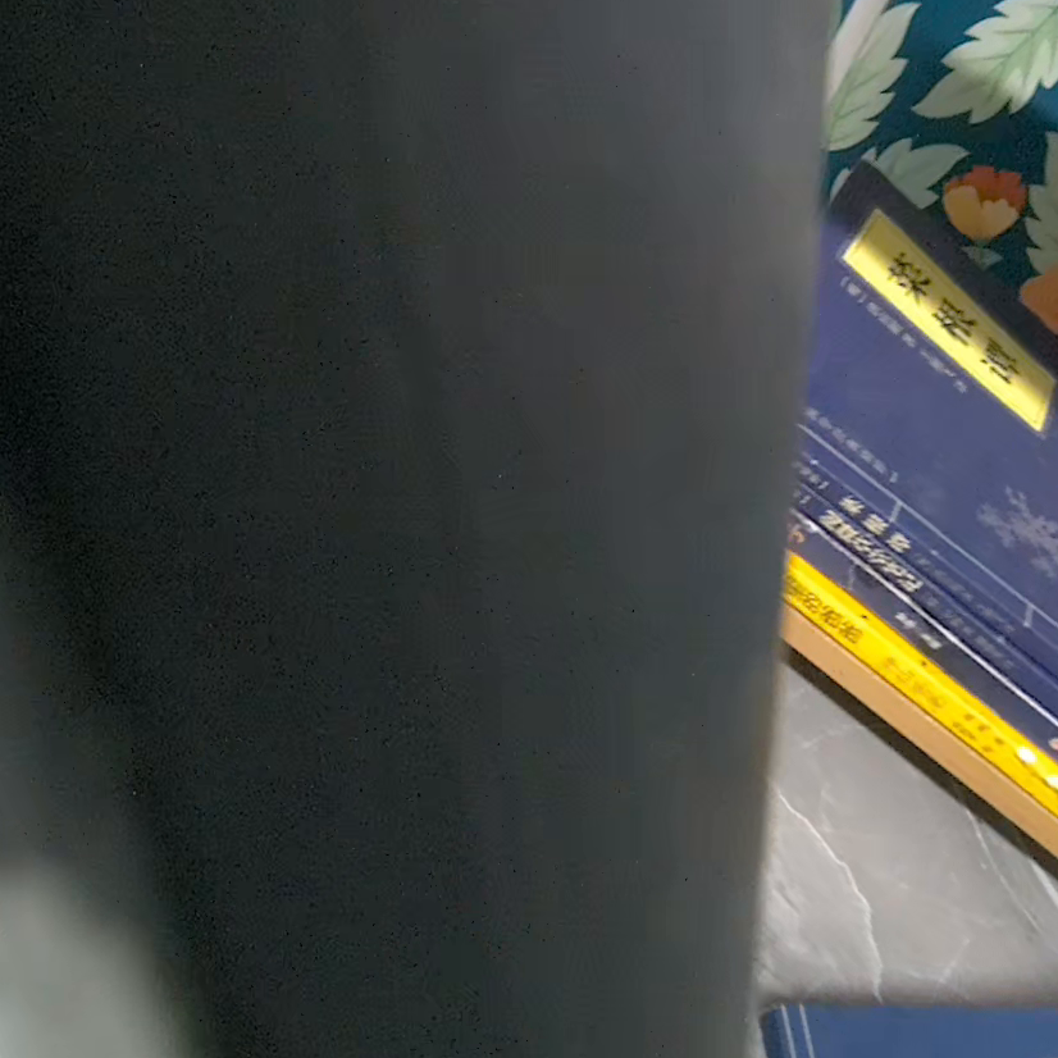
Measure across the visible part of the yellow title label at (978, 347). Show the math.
Real span ≈ 9.1 cm
Endpoints: (858, 233), (1048, 413)
Span in the image = √((1048 − 858)² + (413 − 233)²) = 262 px
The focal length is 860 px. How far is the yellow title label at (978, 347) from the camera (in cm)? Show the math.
Distance = focal length × real span / span in the image = 860 × 9.1 / 262 = 29.9 cm
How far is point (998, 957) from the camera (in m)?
0.286
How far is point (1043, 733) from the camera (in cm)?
27.1
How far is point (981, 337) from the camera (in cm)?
31.3
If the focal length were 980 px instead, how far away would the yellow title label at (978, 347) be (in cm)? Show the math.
Distance = focal length × real span / span in the image = 980 × 9.1 / 262 = 34.0 cm
